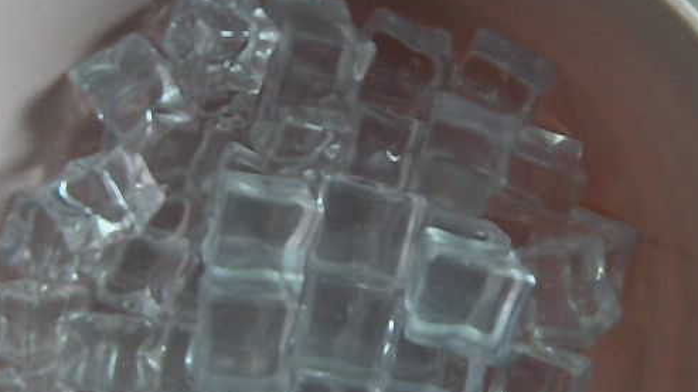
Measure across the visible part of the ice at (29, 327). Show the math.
True size ~ 2.0 cm
Opposite edges: (25, 366), (35, 282)
Size in the image = sqrt((35 - 25)**2 + (366 - 282)**2) = 85 px
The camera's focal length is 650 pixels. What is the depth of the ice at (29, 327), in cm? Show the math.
Distance from the camera = focal length * true size / size in the image = 650 * 2.0 / 85 = 15.3 cm
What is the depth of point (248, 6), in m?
0.153
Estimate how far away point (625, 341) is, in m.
0.184
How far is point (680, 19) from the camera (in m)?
0.130
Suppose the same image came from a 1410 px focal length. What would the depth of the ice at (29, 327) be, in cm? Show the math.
Distance from the camera = focal length * true size / size in the image = 1410 * 2.0 / 85 = 33.2 cm
